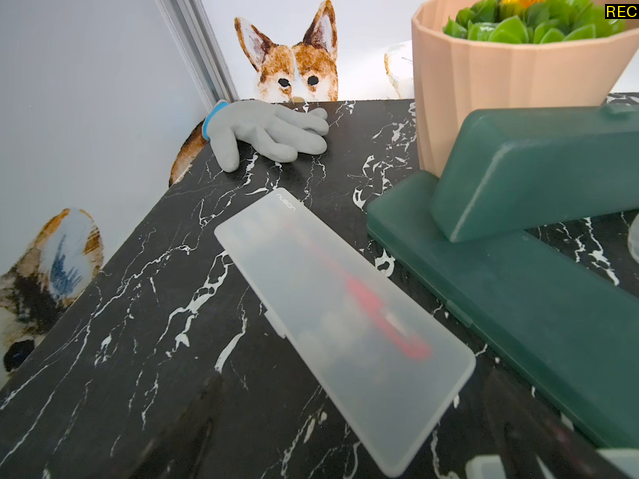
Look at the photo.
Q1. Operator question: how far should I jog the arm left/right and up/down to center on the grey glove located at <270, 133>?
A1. The move is 0.101 m left and 0.044 m up.

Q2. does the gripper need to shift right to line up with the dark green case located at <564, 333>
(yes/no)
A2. Yes.

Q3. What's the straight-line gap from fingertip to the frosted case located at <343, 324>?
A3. The fingertips are 0.064 m from the frosted case located at <343, 324>.

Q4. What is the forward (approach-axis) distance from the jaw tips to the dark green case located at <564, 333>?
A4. That'd be 0.039 m.

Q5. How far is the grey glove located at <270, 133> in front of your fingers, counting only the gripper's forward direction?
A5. Approximately 0.264 m.

